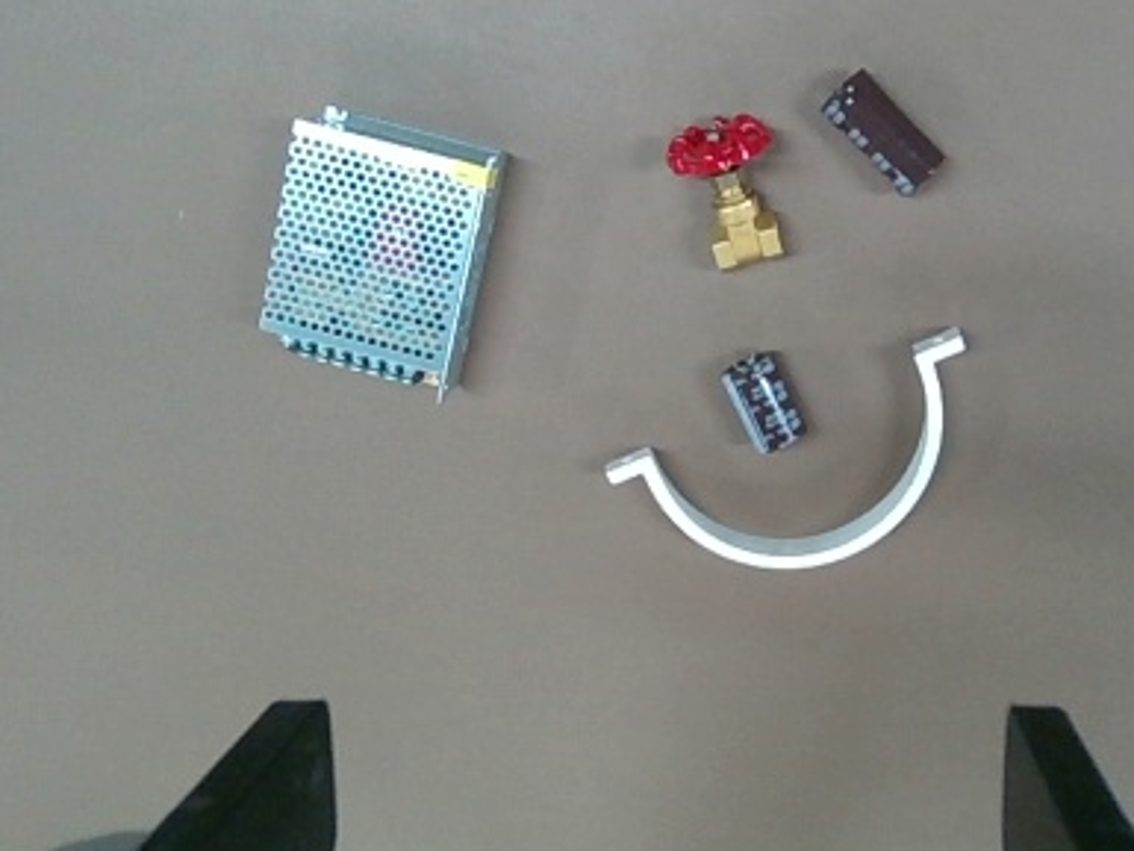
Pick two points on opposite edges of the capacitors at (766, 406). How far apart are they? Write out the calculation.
Real size ≈ 5.1 cm
Edges: (745, 358), (785, 447)
Size in pixels = sqrt((785 - 745)^2 + (447 - 358)^2) = 98 px
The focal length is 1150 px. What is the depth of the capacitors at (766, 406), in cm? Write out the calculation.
Distance from the camera = focal length * real size / size in pixels = 1150 * 5.1 / 98 = 59.8 cm
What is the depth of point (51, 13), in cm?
58.7
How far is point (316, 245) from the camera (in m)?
0.573
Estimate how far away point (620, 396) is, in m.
0.617
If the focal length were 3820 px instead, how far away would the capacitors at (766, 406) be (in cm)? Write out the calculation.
Distance from the camera = focal length * real size / size in pixels = 3820 * 5.1 / 98 = 198.8 cm
